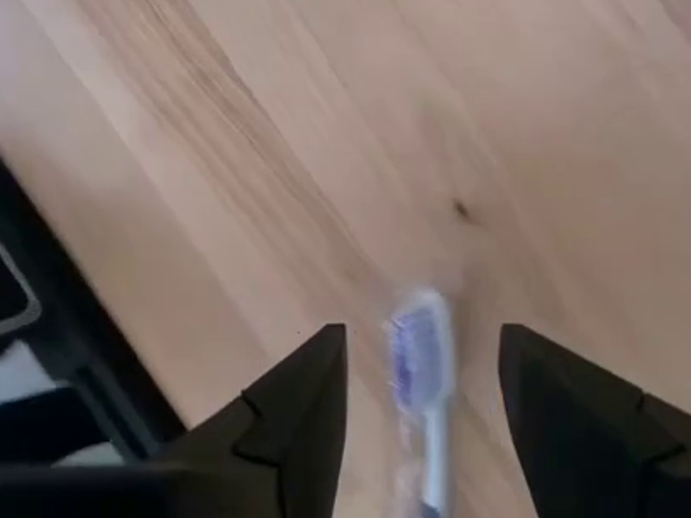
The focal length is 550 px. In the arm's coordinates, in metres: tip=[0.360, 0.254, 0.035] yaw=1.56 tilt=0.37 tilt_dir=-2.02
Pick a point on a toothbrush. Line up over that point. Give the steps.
Toothbrush: pixel (420, 334)
Going straight down, the gripper lands at: (471, 292)
Error right in the picture ≈ -0.012 m
Error up in the picture ≈ -0.011 m
Picture right, in the arm's axes = (cos(yaw), sin(yaw)) = (cos(1.56), sin(1.56)) = (0.011, 1.000)
Picture up, in the arm's axes = (-sin(yaw), cos(yaw)) = (-1.000, 0.011)
Move = error right × picture right + error up × picture up = -0.012 × (0.011, 1.000) + (-0.011) × (-1.000, 0.011) = (0.011, -0.012) m
Target = tip + move = (0.360, 0.254) + (0.011, -0.012) = (0.371, 0.242) m
Distance to move = √(0.011² + (-0.012)²) = 0.016 m
Lined up to begin with (within 0.02 m)? 0.016 < 0.02, so yes
